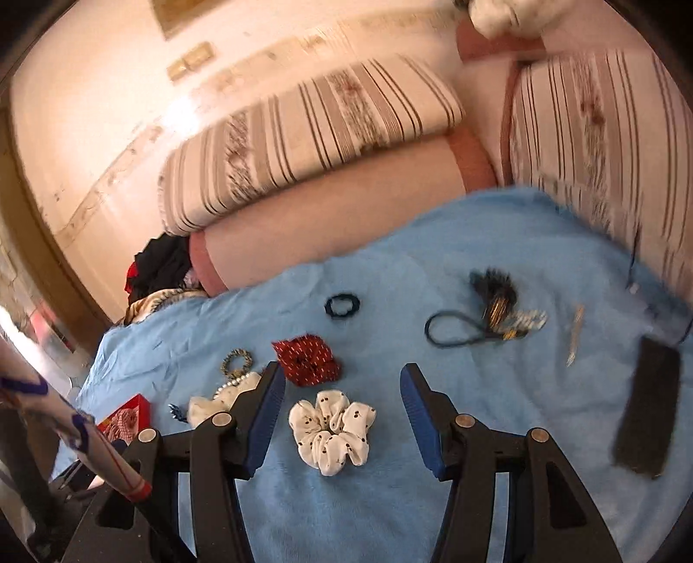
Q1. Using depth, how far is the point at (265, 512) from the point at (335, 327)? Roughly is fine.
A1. About 266 mm.

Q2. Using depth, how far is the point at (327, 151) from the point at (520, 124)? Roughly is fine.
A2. About 426 mm.

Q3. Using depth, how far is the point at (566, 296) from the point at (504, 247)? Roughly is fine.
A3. About 142 mm.

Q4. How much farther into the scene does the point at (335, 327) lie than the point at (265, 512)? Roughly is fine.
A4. About 182 mm.

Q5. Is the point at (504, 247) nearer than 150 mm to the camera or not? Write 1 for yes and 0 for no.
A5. 0

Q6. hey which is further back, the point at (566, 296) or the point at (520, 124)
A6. The point at (520, 124).

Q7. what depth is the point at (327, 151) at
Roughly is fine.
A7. About 457 mm.

